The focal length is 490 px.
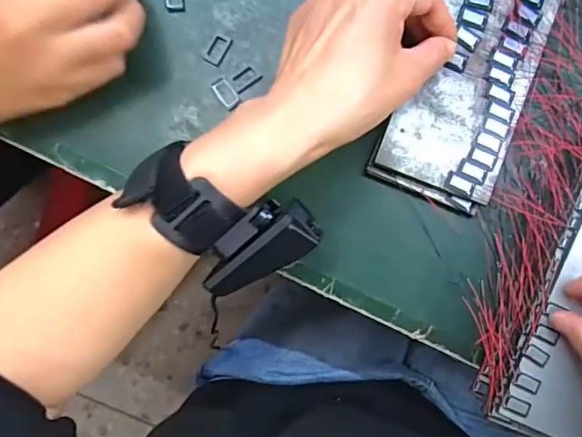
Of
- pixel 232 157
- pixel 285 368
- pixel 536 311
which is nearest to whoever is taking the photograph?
pixel 232 157

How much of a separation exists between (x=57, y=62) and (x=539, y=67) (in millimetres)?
297

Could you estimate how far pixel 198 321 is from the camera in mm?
1076

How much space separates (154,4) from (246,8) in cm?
5.8

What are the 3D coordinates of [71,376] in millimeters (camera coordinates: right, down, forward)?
(-108, 81, 283)

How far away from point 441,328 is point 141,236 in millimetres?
199

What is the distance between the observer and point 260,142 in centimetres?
25.5

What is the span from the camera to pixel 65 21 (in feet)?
0.97

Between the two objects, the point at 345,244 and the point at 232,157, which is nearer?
the point at 232,157

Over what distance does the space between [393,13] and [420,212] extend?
0.447ft

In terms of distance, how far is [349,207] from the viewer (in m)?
0.34

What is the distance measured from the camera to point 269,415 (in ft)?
1.24

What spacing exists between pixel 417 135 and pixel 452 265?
3.71 inches

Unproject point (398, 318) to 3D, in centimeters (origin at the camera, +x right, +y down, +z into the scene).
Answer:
(7.6, 6.8, 32.9)

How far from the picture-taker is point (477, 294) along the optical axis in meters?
0.31

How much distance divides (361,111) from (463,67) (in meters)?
0.11

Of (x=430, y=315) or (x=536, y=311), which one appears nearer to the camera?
(x=536, y=311)

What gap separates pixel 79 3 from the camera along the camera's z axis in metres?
0.30

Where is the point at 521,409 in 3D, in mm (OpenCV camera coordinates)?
(143, 118, 279)

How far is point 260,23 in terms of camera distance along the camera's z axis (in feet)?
1.13

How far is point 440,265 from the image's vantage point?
1.087 feet

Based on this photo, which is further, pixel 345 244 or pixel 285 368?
pixel 285 368

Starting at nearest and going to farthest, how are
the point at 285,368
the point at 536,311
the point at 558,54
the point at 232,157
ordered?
the point at 232,157 → the point at 536,311 → the point at 558,54 → the point at 285,368
